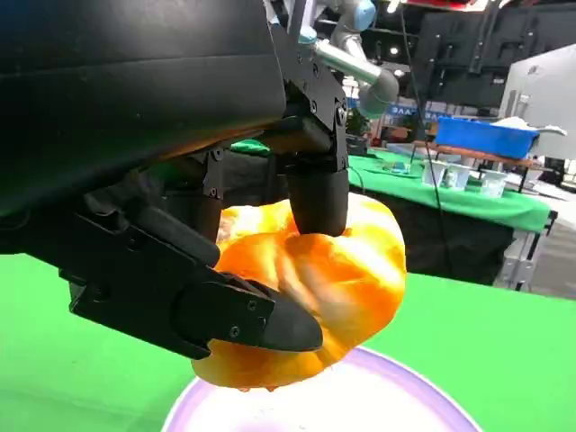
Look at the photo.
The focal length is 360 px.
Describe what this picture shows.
A black robotic gripper holds a puffy orange object above a pale plate with a purple rim on a bright green surface, with another table and equipment in the background.

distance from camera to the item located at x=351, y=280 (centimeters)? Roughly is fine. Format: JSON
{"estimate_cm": 14}

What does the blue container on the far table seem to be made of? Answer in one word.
Plastic

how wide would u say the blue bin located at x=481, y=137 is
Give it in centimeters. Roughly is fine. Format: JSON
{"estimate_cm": 7}

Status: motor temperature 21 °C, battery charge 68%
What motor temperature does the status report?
21 °C

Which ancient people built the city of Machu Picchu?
The Inca built Machu Picchu.

